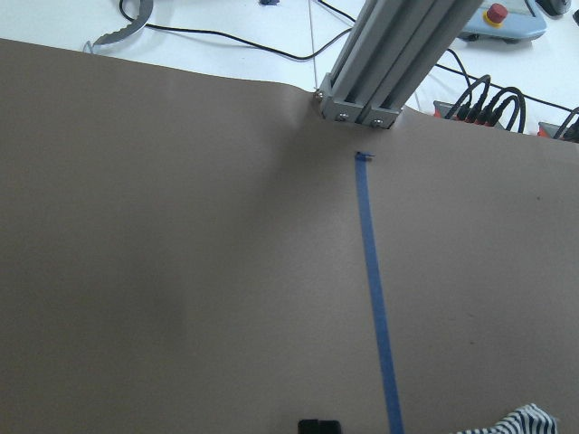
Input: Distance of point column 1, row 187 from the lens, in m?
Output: Roughly 0.265 meters
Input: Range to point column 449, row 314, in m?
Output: Roughly 0.319 meters
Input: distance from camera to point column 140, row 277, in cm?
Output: Roughly 26.6 centimeters
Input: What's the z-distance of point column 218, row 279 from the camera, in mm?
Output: Roughly 280 millimeters
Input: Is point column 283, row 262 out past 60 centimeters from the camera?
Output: Nope
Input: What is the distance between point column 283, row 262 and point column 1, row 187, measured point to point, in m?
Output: Roughly 0.188 meters
